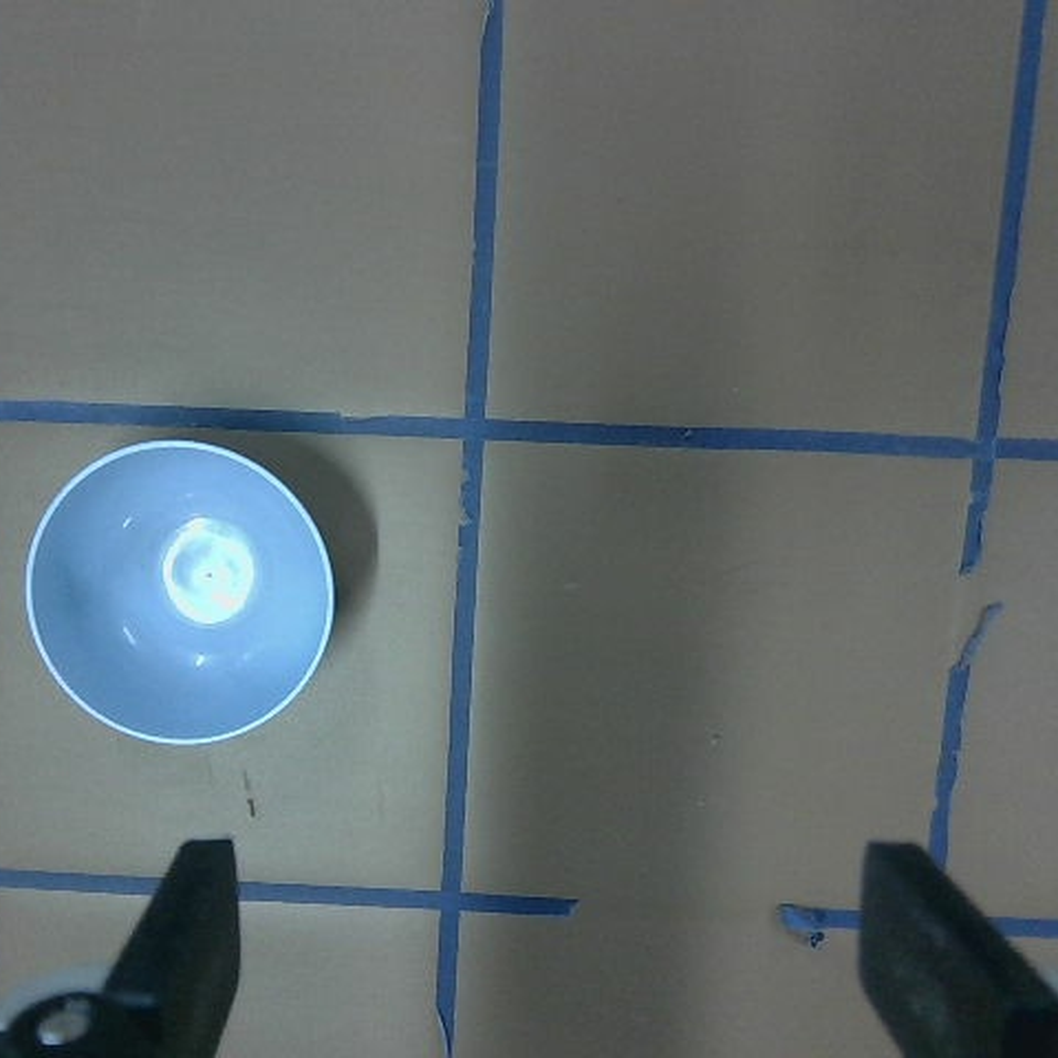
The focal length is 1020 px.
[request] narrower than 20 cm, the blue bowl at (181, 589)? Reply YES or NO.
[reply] YES
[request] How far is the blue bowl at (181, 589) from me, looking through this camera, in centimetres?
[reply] 50.1 cm
